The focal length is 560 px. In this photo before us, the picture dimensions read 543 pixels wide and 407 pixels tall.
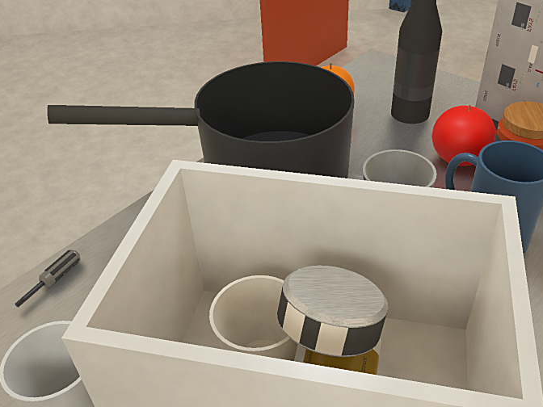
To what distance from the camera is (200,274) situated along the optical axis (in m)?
0.599

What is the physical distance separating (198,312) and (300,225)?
15.9cm

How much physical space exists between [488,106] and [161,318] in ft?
1.913

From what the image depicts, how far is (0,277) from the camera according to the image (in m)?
1.732

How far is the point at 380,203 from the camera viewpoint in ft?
1.575

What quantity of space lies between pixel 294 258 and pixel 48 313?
27.6cm

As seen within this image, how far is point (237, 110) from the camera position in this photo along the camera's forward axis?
80.6cm

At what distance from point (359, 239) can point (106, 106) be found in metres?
0.347

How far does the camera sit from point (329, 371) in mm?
342

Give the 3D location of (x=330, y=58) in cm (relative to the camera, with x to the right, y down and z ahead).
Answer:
(29.1, -71.0, 273.9)

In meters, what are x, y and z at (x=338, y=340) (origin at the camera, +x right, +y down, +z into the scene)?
(0.049, 0.100, 0.410)

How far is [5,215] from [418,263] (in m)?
1.776

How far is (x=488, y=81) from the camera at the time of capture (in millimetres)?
804

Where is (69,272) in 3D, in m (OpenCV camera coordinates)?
(-0.231, 0.079, 0.655)

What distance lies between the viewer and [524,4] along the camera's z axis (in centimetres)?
71.1

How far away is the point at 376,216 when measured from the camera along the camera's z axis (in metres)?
0.490

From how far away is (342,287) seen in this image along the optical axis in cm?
44.9
